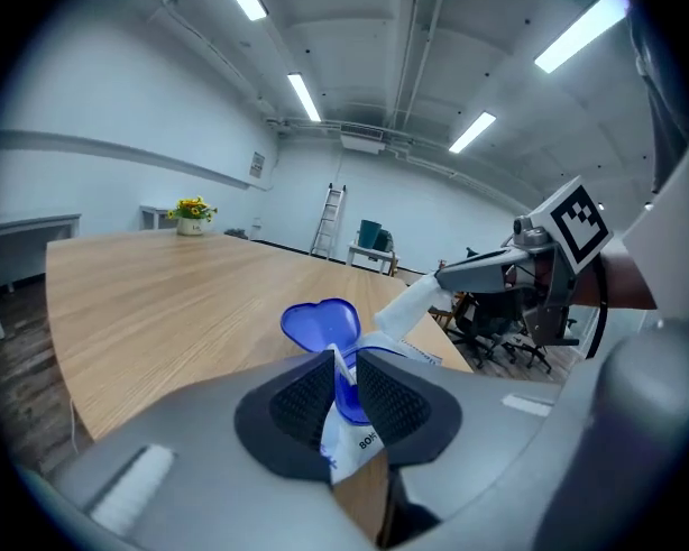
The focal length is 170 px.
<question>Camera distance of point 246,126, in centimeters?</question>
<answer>Estimated at 236.8 centimeters.</answer>
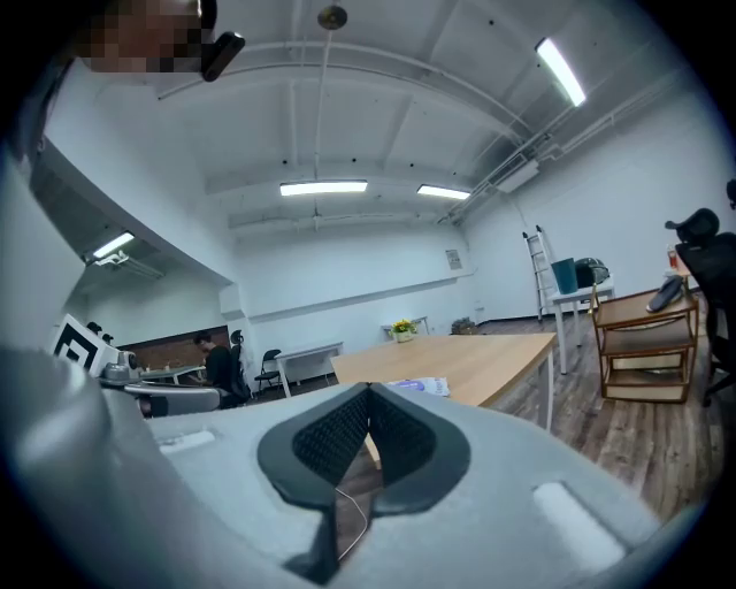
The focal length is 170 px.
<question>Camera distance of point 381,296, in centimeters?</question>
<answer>Estimated at 363.3 centimeters.</answer>
